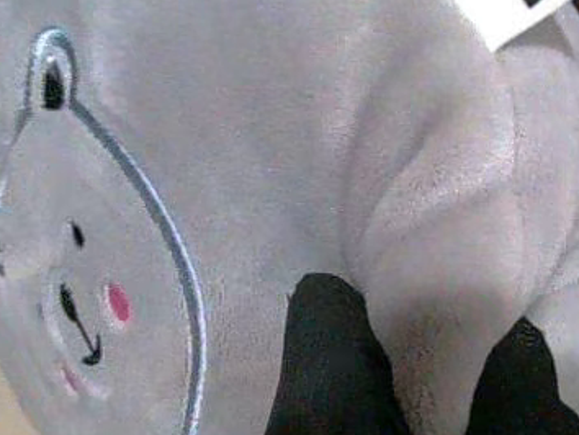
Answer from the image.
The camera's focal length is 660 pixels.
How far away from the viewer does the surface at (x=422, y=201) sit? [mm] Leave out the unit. 76
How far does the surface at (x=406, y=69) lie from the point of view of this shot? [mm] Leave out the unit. 82
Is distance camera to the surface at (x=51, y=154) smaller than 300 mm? Yes.
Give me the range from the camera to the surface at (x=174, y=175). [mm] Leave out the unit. 111
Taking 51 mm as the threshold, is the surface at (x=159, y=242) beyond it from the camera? Yes.
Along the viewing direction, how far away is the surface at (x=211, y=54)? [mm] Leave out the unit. 103
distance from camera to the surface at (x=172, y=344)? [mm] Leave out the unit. 117
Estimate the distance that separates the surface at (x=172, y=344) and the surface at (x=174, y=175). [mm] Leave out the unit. 29
